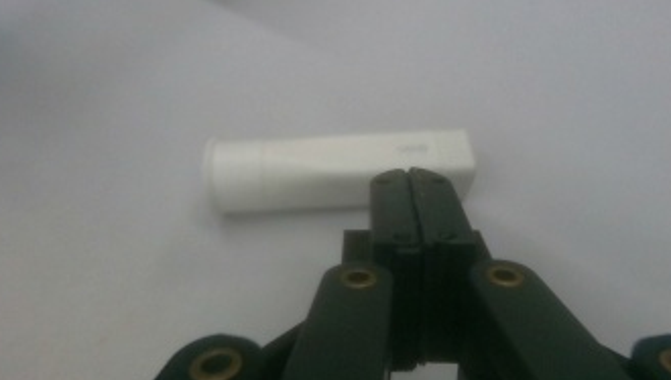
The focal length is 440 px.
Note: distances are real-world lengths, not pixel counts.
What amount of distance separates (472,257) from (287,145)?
0.089 m

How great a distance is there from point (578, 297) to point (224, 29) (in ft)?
0.645

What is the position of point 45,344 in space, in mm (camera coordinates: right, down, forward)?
(-86, 46, 140)

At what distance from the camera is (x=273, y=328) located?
139mm

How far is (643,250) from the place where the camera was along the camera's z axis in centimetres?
14.6

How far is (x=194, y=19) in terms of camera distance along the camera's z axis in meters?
0.230

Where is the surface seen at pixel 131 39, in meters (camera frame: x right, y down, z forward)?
(-0.100, -0.074, 0.222)

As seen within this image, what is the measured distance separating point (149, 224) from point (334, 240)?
6.6cm

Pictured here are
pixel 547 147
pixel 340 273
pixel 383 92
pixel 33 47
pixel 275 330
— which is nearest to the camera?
pixel 340 273

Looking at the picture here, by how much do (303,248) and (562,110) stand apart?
0.125m

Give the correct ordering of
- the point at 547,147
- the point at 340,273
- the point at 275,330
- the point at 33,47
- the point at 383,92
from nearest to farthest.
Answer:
the point at 340,273
the point at 275,330
the point at 547,147
the point at 383,92
the point at 33,47

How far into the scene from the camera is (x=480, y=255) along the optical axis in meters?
0.077

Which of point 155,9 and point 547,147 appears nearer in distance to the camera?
point 547,147

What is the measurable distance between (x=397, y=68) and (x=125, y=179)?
0.124 meters

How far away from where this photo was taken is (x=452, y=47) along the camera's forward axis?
21.0 centimetres

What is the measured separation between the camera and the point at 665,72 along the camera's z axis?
19.5cm

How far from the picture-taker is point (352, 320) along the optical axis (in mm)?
61

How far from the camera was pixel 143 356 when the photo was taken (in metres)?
0.136

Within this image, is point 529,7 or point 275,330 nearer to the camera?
point 275,330

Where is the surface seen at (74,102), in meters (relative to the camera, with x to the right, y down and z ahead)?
(-0.113, -0.038, 0.198)

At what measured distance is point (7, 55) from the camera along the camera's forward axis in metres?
0.218
